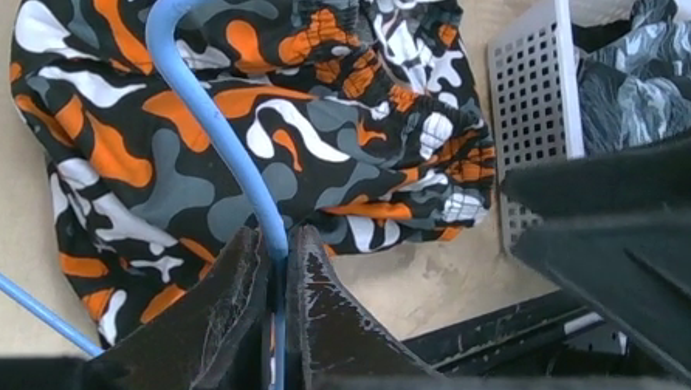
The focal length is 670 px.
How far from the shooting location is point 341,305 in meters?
0.10

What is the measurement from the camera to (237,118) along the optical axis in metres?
0.31

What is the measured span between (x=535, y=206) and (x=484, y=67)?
31.2 cm

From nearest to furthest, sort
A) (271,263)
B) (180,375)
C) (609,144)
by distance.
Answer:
(180,375), (271,263), (609,144)

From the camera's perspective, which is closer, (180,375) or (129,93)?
(180,375)

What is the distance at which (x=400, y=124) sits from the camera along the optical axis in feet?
1.19

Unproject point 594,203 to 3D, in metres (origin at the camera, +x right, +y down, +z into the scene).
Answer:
(0.107, 0.003, 0.294)

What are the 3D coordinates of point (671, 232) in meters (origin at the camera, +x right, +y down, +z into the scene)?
(0.104, 0.012, 0.219)

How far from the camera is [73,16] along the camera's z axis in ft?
1.08

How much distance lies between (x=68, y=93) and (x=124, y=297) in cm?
10.8

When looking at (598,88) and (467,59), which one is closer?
(598,88)

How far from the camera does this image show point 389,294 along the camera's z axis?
1.612ft

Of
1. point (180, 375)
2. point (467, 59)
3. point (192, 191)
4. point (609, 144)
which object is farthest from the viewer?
point (467, 59)

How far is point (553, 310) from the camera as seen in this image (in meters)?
0.60

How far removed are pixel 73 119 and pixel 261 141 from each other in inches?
3.31

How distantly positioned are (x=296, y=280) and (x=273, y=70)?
0.26 metres

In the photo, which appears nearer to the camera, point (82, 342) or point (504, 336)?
point (82, 342)

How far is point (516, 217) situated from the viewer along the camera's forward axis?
0.55 m

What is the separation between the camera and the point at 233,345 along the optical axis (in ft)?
0.27

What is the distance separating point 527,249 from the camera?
0.751 feet

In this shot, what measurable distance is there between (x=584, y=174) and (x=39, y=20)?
26.3 cm

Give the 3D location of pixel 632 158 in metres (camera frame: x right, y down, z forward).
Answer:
(0.123, -0.016, 0.289)

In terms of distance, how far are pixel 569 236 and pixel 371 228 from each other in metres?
0.17
